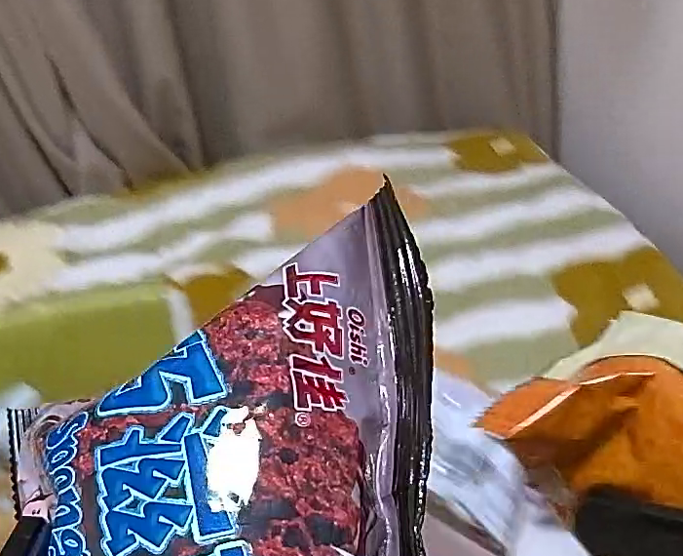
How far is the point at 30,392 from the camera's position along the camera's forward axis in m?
0.370

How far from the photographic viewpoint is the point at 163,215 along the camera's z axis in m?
1.132

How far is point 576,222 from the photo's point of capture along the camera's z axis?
995mm

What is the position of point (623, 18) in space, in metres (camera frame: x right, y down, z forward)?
(0.588, -0.532, 1.037)

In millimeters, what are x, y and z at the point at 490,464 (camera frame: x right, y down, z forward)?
(96, 110, 353)

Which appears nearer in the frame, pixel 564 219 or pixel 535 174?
pixel 564 219

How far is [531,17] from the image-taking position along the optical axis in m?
1.277

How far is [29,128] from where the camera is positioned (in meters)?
1.200

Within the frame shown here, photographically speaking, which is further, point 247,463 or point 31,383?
point 31,383

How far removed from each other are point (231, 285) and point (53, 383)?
0.522 metres

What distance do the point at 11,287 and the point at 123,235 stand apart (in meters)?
0.237

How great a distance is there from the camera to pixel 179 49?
1.236 m

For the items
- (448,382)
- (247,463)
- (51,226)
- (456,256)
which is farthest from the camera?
(51,226)

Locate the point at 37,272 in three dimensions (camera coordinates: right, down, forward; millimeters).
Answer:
(-548, -23, 998)

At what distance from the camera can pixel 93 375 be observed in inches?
15.86

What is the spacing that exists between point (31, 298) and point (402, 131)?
963 millimetres

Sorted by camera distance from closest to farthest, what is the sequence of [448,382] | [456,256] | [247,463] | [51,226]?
[247,463] → [448,382] → [456,256] → [51,226]

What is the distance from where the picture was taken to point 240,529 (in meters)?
0.078

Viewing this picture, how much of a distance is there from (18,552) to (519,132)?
140.6 centimetres

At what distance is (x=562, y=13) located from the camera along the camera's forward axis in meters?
1.232

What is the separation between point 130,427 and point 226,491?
0.019m

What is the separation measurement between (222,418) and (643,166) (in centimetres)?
124.1
